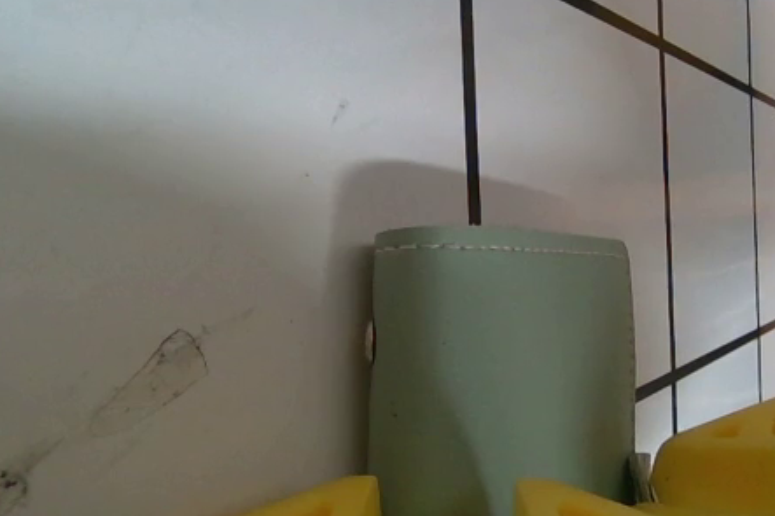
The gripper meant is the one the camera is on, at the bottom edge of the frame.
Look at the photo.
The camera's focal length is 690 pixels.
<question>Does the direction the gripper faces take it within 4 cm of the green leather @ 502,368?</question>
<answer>yes</answer>
